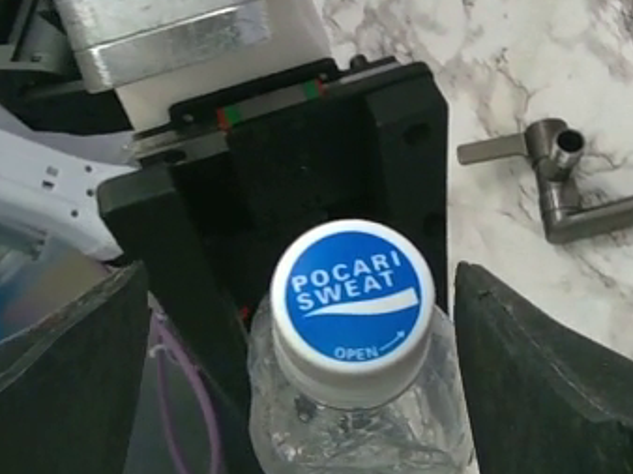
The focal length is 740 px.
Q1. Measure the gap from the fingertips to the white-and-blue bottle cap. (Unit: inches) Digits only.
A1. 0.8

